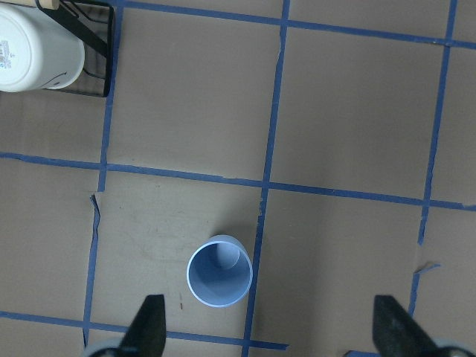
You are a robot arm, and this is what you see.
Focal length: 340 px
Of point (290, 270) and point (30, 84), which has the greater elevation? Point (30, 84)
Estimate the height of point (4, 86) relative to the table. 14.8 cm
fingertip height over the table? 35.4 cm
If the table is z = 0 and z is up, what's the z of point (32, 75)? 15.2 cm
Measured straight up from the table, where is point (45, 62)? 14.9 cm
